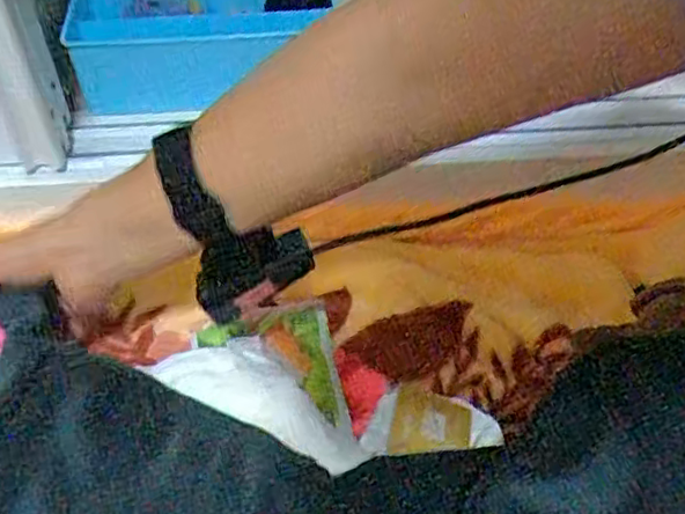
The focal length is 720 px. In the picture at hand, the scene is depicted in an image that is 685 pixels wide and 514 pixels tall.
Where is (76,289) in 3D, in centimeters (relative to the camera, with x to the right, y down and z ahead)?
(-16.2, 2.0, 43.8)

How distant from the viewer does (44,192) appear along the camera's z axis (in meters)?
0.599

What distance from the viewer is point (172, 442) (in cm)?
40.7

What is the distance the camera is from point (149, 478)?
39.8 cm

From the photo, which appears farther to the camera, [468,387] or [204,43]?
[204,43]

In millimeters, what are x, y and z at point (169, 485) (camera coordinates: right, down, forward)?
(-96, 126, 396)

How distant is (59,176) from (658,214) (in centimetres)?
52.5

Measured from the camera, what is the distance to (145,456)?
403mm

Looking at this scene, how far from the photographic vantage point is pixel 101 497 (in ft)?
1.301

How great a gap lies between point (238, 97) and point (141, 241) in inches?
3.96

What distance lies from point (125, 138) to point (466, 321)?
0.335m

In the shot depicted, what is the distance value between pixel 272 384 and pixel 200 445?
57 millimetres

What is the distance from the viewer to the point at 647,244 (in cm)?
64.2

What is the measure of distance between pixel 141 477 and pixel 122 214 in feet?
0.482

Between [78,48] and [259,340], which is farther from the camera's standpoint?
[78,48]

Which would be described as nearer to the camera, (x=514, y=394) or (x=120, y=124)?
(x=514, y=394)

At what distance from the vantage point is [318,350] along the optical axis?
515 millimetres

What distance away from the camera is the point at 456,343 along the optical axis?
1.763 feet

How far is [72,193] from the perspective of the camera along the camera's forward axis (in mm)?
602

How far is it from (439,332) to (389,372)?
0.185 ft

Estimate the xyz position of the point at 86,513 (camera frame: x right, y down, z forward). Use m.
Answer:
(-0.142, 0.142, 0.397)
